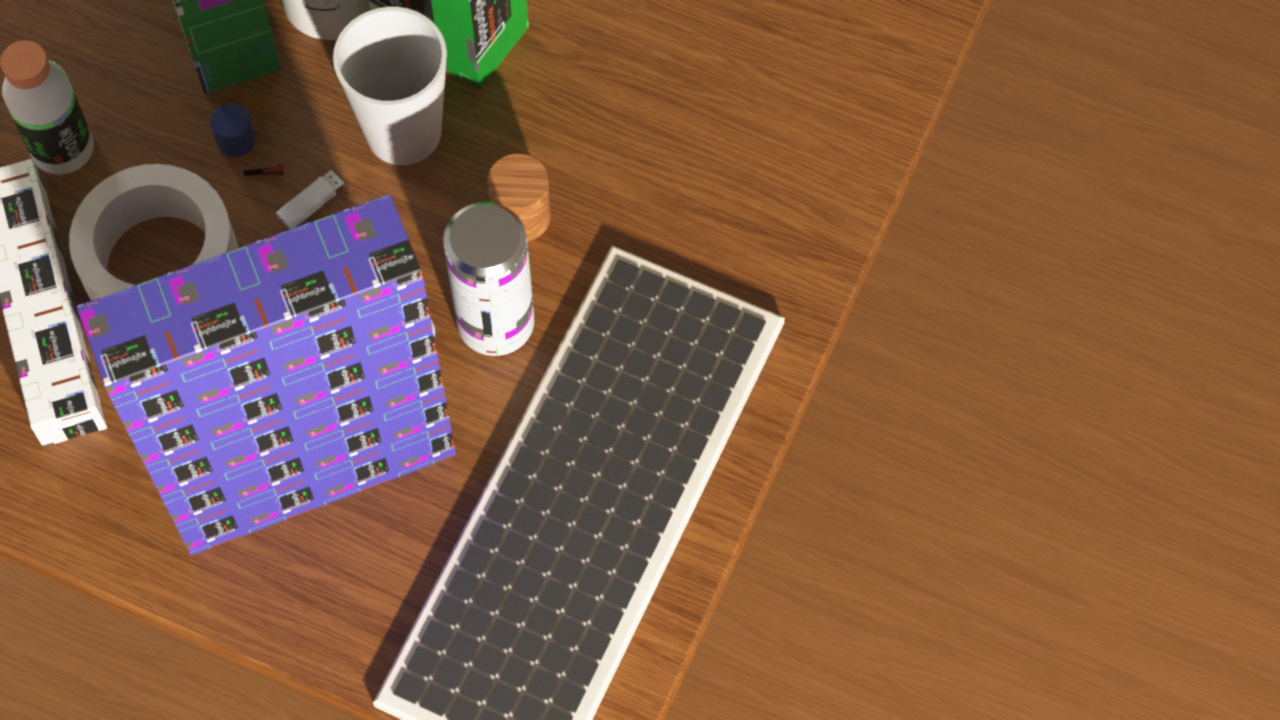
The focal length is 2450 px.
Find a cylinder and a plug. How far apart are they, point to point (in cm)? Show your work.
Cylinder: at (522, 191), depth ≈ 166.4 cm
Plug: at (309, 200), depth ≈ 171.1 cm
Difference in the image plane ≈ 15.1 cm
Depth difference = 171.1 − 166.4 = 4.7 cm
Straight-line distance = √(difference in the image plane² + depth difference²) = √(15.1² + 4.7²) = 15.8 cm
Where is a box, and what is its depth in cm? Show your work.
Pixel: (277, 373)
Opposite edges: (128, 432), (431, 323)
Span in pixels = √((431 − 128)² + (432 − 323)²) = 322 px
True span ≈ 18.6 cm
Depth = focal length × true span ÷ span in pixels = 2450 × 18.6 ÷ 322 = 141.5 cm
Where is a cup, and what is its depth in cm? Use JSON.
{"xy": [394, 71], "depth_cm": 171.7}
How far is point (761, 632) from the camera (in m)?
2.492
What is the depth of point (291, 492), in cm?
158.8
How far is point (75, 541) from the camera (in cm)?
162.0
